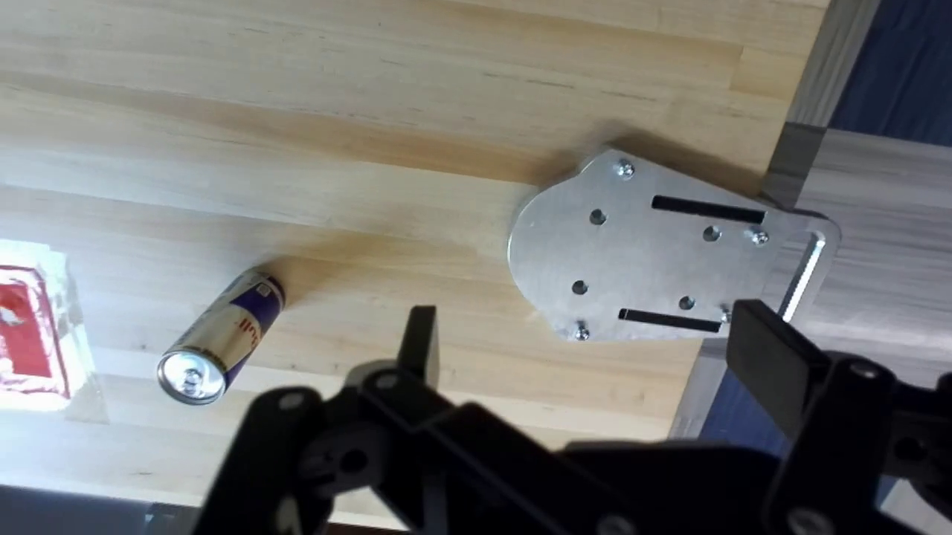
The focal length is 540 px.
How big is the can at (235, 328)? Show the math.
Real span ≈ 13.3 cm
Edge pixels: (171, 396), (279, 283)
Span in the image = √((279 - 171)² + (396 - 283)²) = 156 px
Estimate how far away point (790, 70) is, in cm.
43.1
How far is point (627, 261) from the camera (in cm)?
48.2
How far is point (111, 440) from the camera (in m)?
0.616
